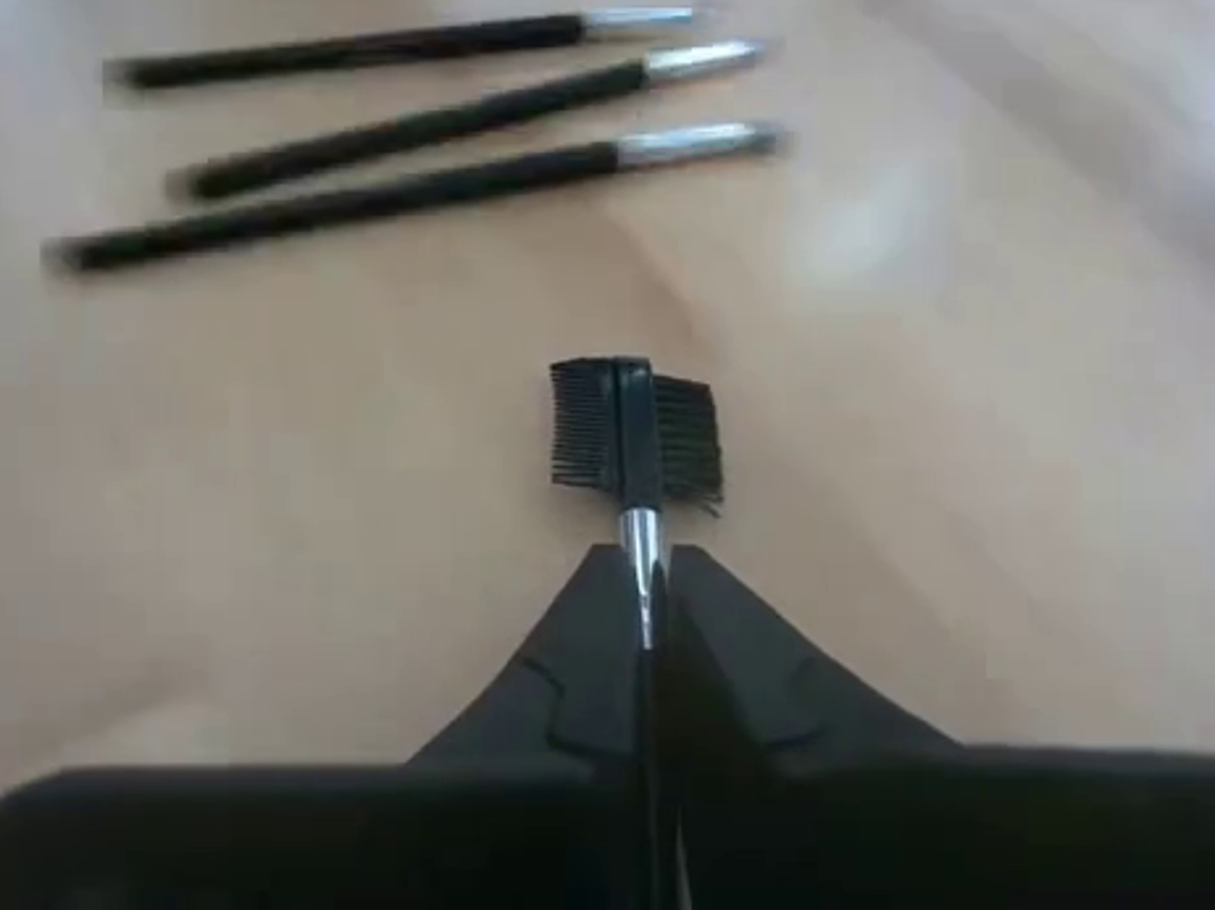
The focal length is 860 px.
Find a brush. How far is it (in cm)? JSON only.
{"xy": [153, 72], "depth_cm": 17.8}
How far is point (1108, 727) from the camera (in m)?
0.112
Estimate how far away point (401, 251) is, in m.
0.155
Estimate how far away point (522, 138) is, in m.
0.179
